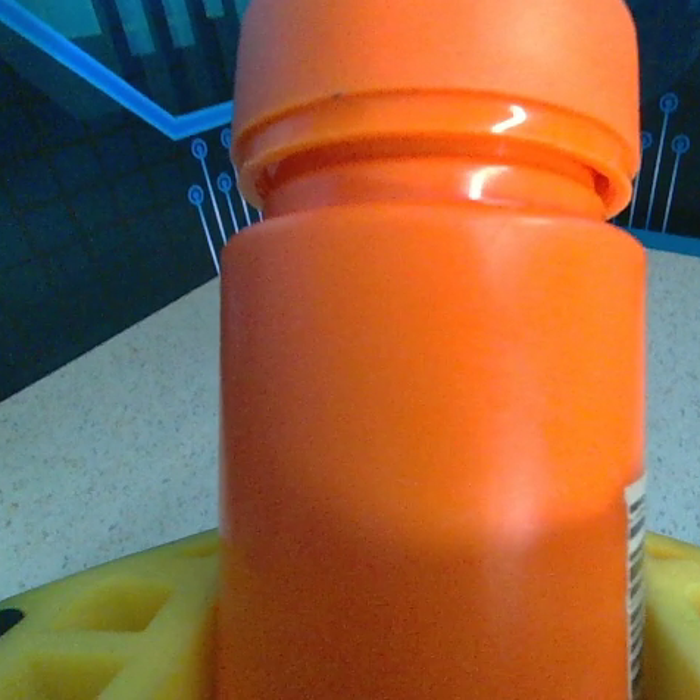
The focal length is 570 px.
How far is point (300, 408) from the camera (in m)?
0.050
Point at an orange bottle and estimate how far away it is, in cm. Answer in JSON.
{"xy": [434, 436], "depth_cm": 4.8}
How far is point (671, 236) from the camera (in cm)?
62.4
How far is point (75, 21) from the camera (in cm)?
42.1
